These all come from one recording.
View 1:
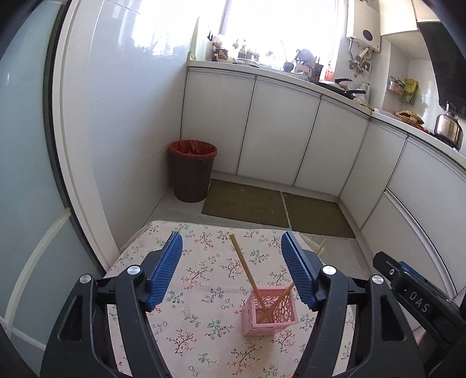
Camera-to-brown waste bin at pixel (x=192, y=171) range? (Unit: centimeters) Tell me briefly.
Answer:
Close to 90.2 centimeters.
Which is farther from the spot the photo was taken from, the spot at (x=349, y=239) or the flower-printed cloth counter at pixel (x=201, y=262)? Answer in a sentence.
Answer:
The spot at (x=349, y=239) sits farther back.
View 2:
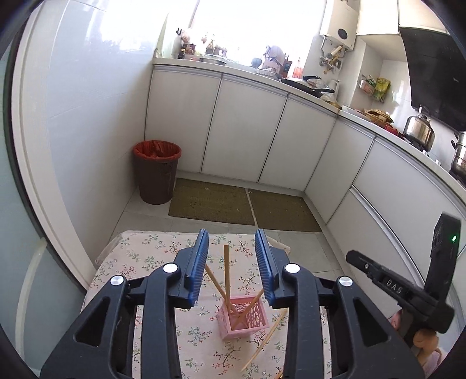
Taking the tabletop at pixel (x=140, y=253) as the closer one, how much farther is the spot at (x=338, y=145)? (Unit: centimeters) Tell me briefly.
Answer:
Something like 59.0 centimeters.
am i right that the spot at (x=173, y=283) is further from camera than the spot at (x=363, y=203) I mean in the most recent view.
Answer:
No.
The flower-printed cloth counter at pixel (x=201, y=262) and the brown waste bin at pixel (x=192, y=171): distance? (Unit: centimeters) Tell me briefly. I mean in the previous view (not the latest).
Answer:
approx 57.5 centimeters
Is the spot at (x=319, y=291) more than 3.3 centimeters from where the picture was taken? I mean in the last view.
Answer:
Yes.
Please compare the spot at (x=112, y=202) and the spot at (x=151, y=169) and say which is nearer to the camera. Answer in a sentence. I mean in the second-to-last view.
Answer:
The nearer one is the spot at (x=112, y=202).
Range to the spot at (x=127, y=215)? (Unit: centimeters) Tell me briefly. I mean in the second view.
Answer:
Depth: 83.3 centimeters.
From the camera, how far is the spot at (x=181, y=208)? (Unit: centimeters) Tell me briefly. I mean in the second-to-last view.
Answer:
Close to 95.6 centimeters.
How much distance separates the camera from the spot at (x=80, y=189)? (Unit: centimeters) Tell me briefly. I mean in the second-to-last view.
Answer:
Around 23.6 centimeters.
